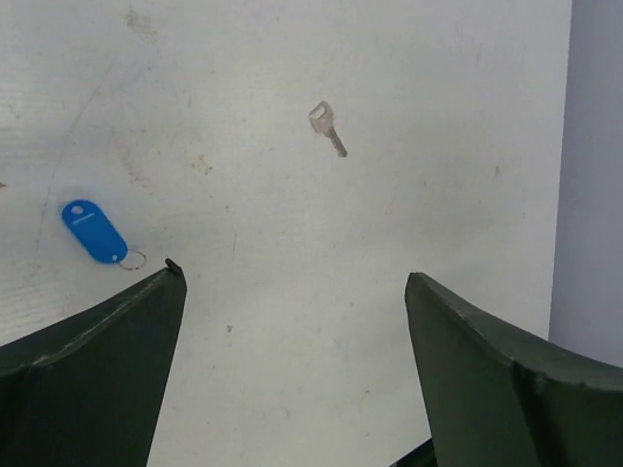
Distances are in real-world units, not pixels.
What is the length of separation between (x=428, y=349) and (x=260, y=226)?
25.2 centimetres

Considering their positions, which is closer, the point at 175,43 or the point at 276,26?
the point at 175,43

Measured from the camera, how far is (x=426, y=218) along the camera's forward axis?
1.628ft

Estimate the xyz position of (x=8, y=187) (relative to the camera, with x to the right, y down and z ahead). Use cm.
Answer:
(-16.8, -2.5, 25.1)

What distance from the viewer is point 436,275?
0.52m

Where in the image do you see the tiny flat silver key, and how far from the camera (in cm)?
(328, 128), 39.1 cm

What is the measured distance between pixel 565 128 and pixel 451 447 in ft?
2.46

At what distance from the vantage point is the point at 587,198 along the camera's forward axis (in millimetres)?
713

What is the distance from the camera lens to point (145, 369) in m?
0.12

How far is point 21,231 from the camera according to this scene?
25.8 cm

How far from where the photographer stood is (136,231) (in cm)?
30.0

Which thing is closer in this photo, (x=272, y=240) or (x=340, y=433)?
(x=272, y=240)

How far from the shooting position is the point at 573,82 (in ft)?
2.30

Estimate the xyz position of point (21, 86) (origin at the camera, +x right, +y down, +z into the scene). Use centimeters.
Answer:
(-15.9, -8.1, 24.7)

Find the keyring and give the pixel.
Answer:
(95, 231)

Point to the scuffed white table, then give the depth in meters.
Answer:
(428, 36), 0.455 meters

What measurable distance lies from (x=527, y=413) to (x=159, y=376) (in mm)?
97

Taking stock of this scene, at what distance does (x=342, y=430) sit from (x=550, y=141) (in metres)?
0.49

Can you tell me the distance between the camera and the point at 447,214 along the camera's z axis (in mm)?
519

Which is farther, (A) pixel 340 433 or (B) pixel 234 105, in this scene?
(A) pixel 340 433
